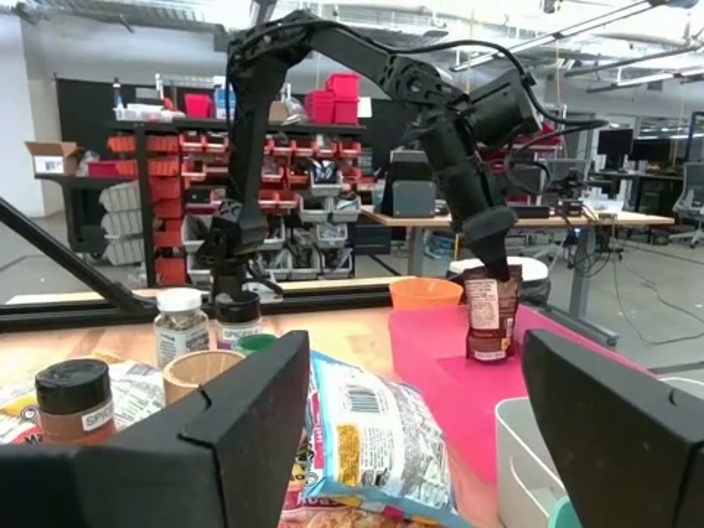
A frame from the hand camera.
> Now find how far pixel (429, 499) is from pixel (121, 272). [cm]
About 320.0 cm
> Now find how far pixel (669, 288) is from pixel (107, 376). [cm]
About 459.8 cm
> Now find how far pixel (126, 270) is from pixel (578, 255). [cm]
About 287.1 cm
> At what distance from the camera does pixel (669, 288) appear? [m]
About 3.912 m
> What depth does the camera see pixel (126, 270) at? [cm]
About 304.4 cm
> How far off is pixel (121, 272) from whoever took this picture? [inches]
About 122.1 in
